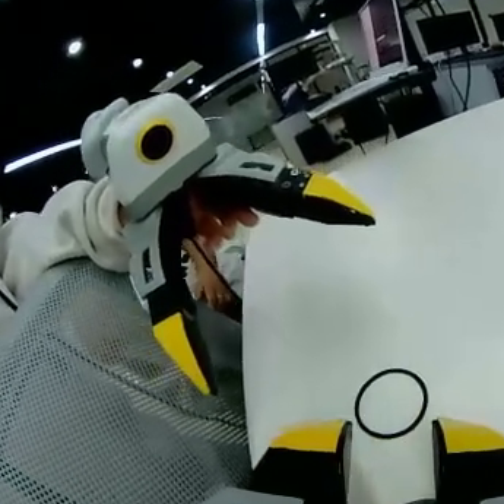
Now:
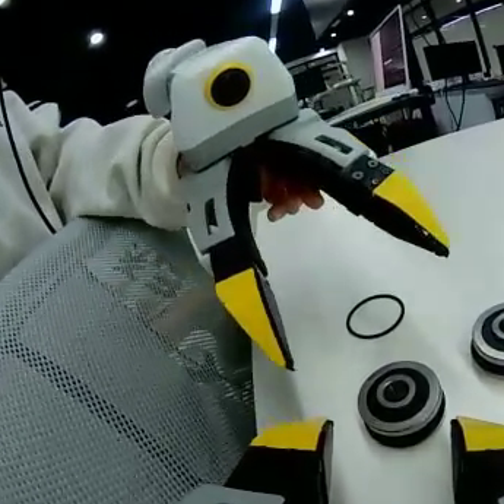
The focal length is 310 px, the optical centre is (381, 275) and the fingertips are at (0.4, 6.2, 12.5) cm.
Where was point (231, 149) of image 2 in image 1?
[163, 197]
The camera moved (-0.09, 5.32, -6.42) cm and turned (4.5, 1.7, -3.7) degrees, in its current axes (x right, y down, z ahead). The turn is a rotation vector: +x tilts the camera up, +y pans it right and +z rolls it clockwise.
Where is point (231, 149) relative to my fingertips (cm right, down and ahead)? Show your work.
Match in image 1: (163, 197)
Lens distortion: too large to triangulate
Depth by eye: about 15.6 cm
Right of the camera: about -8.8 cm
Down from the camera: about -7.4 cm
From the fingertips = (right, down, depth) - fingertips = (-8.8, -7.4, 15.6) - (0.4, 6.2, 12.5) = (-9.2, -13.6, 3.1) cm
Between the fingers? no
